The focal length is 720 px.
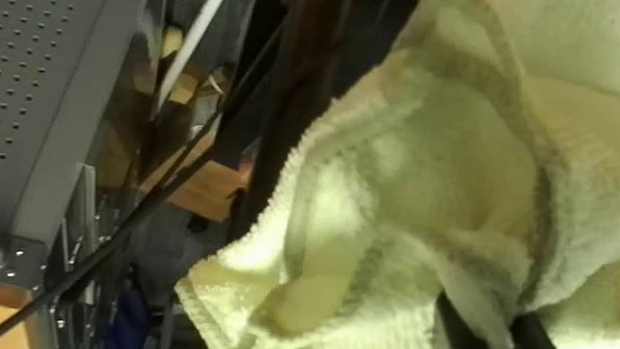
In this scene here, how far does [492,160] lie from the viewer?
0.158 metres

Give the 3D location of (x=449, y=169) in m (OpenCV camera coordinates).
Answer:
(0.032, -0.001, 0.163)

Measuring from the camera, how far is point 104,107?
3.586 ft

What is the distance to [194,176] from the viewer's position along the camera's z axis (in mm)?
1970

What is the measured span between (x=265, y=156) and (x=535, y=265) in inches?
7.31

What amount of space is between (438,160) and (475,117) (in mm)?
13

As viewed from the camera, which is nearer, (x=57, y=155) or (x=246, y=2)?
(x=57, y=155)

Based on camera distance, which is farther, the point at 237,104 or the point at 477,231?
the point at 237,104

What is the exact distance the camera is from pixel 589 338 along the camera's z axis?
0.481 ft

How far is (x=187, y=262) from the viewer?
9.609ft

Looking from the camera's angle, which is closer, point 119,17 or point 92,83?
point 92,83

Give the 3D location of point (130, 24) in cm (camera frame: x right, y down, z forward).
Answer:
(-27.8, -23.2, 117.5)

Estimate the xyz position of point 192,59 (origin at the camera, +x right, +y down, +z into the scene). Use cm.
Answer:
(-29.4, -28.6, 188.3)

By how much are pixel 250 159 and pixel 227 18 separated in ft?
1.944

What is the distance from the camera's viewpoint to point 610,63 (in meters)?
0.170

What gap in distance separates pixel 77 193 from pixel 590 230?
996 millimetres

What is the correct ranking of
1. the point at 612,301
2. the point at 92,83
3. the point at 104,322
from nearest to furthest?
the point at 612,301
the point at 92,83
the point at 104,322

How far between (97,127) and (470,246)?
98.2 centimetres

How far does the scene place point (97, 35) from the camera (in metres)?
1.138

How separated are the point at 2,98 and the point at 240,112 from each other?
1.316 feet

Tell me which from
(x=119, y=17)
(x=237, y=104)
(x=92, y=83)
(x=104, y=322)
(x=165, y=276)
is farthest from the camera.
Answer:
(x=165, y=276)

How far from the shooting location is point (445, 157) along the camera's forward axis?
6.44 inches

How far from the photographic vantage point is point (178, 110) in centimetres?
195.7
